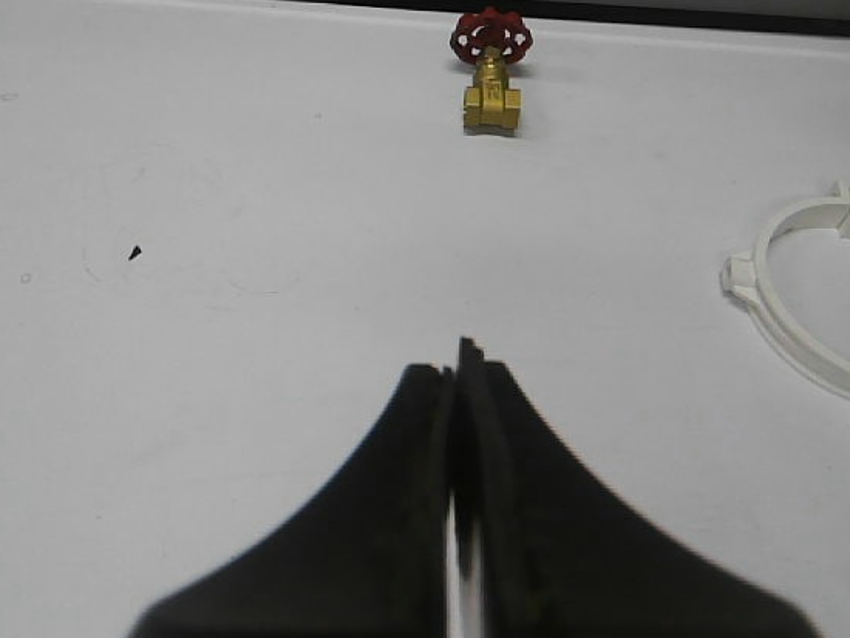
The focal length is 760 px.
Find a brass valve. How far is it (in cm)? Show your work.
Position in the image: (490, 40)
Edges: (485, 125), (494, 10)
Span in pixels = sqrt((494 - 485)^2 + (125 - 10)^2) = 115 px
True span: about 7.1 cm
Depth = focal length * true span / span in pixels = 760 * 7.1 / 115 = 46.9 cm
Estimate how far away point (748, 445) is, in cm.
35.4
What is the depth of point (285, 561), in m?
0.07
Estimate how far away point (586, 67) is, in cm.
51.7
